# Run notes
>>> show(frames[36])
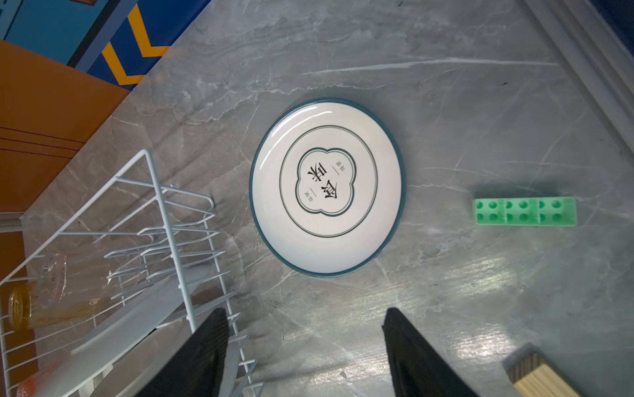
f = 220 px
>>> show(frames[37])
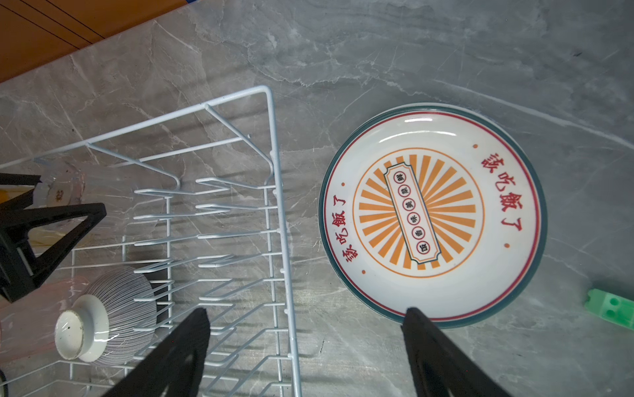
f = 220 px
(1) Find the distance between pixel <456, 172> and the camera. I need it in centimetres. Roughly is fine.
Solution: 20 cm.
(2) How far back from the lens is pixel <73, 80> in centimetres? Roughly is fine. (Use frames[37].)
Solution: 42 cm.
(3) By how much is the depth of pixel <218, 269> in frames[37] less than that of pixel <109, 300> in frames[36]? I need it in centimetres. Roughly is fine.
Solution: 11 cm.
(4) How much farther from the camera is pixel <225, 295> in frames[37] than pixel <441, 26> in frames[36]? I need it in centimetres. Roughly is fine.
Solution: 7 cm.
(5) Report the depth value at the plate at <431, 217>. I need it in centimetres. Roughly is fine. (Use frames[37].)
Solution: 21 cm.
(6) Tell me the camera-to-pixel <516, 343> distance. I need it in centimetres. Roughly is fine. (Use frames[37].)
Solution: 20 cm.
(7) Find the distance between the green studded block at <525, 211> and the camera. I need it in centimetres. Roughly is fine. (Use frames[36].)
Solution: 17 cm.
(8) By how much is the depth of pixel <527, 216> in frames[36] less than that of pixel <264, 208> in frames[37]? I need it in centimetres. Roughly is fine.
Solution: 9 cm.
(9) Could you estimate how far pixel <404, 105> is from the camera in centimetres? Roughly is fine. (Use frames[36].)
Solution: 22 cm.
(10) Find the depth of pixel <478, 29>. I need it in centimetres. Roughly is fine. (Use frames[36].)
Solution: 20 cm.
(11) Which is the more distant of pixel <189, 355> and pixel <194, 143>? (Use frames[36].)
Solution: Pixel <194, 143>.
